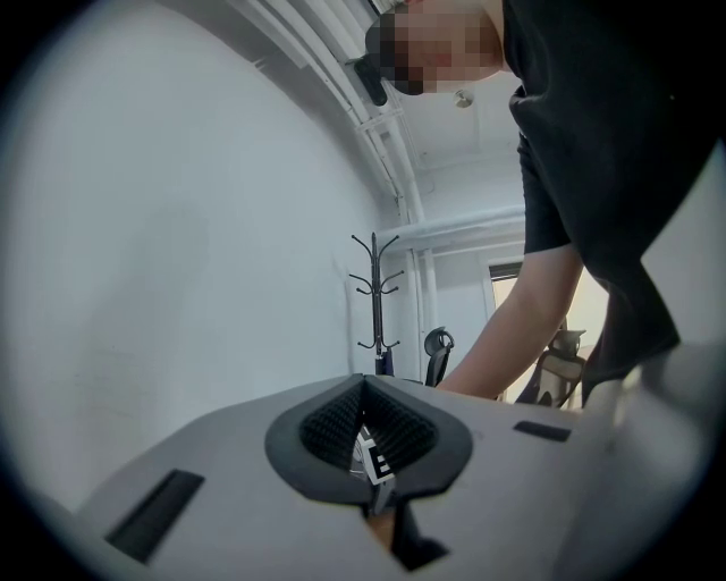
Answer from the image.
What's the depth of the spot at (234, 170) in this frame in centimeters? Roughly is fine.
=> Approx. 52 cm.
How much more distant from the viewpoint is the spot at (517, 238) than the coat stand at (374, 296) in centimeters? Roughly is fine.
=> Approx. 44 cm.
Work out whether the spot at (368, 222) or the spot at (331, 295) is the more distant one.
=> The spot at (368, 222).
